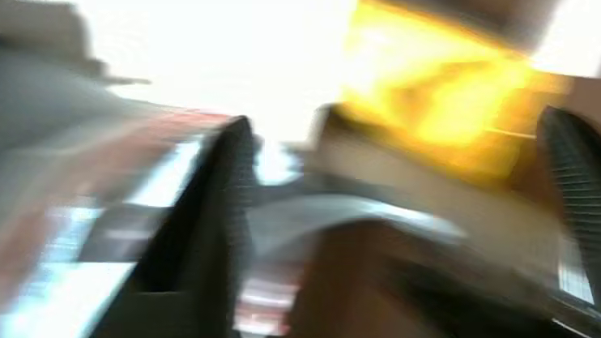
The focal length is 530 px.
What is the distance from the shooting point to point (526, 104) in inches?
27.91

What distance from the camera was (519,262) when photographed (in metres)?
0.720

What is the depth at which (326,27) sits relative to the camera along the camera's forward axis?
814 mm

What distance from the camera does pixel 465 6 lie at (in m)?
0.793

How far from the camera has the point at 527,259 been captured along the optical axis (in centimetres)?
72.3
